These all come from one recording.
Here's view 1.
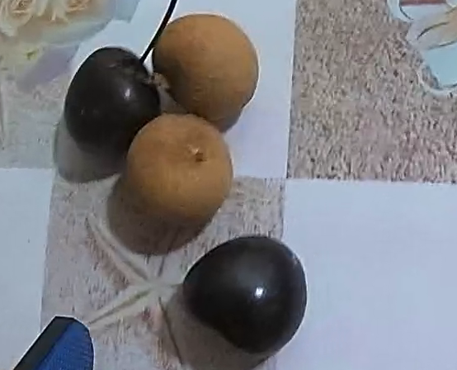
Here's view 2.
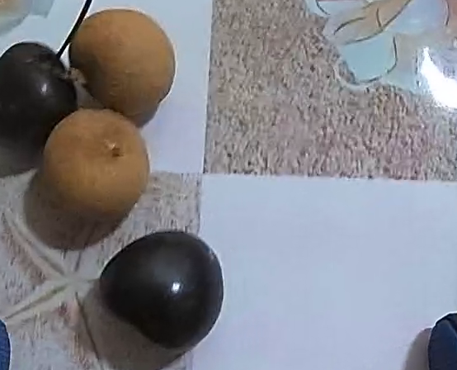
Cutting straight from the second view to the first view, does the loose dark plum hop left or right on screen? right
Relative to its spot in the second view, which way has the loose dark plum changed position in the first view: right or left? right
